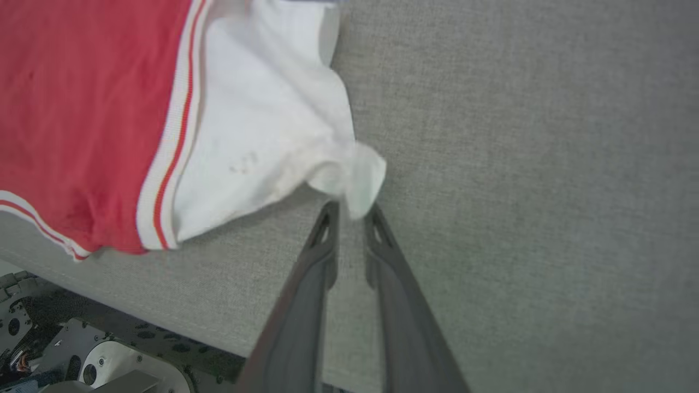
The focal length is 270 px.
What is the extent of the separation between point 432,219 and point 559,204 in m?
0.060

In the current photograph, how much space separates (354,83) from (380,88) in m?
0.014

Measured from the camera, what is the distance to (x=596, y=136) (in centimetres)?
12.1

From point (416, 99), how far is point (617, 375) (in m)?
0.168

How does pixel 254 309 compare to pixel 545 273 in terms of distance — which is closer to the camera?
pixel 545 273

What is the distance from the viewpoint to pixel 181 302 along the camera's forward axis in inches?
6.18

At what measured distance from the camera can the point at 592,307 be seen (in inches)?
4.86

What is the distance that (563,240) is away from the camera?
4.90 inches

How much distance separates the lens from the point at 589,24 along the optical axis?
0.421 ft

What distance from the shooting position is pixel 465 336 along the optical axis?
0.131 meters

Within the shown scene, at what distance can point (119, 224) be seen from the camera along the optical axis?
14.2cm

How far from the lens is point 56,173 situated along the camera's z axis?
146 mm

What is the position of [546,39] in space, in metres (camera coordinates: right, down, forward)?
(0.098, -0.077, 0.128)

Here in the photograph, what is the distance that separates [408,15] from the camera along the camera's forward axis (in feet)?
0.437

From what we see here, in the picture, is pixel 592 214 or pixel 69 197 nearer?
pixel 592 214

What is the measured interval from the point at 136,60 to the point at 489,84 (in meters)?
0.185

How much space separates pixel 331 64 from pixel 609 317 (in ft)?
0.609

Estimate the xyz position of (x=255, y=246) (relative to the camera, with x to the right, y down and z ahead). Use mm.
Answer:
(-52, 30, 149)

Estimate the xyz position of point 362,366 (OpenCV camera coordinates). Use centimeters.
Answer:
(0.8, 9.1, 13.8)

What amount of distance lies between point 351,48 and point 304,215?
3.52 inches
